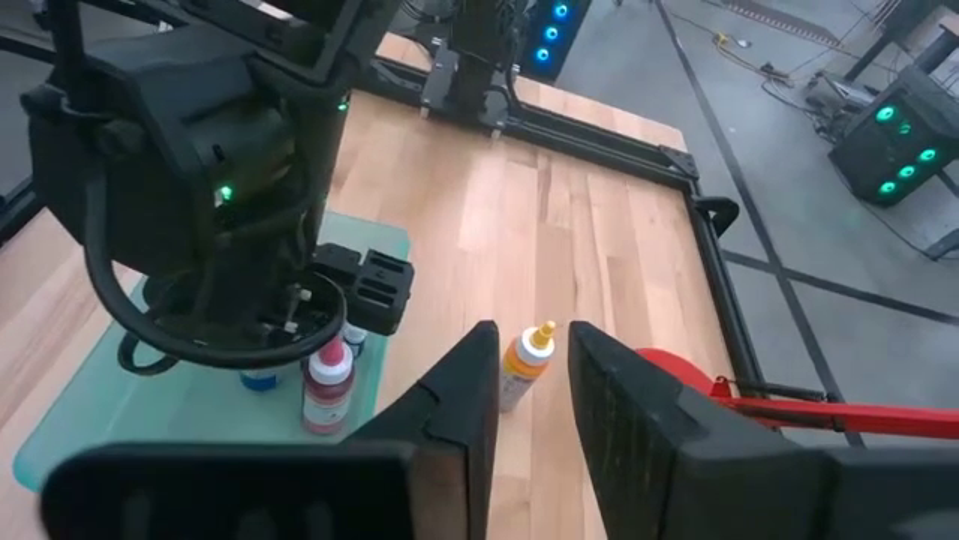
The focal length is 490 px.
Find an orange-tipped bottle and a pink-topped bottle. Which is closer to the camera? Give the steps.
Orange-tipped bottle: at (531, 350), depth ~ 37.4 cm
Pink-topped bottle: at (327, 374), depth ~ 31.5 cm
Compare the depths: 31.5 < 37.4
Closer to the camera: pink-topped bottle
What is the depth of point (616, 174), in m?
0.750
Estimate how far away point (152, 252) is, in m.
0.179
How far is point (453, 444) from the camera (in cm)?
6.1
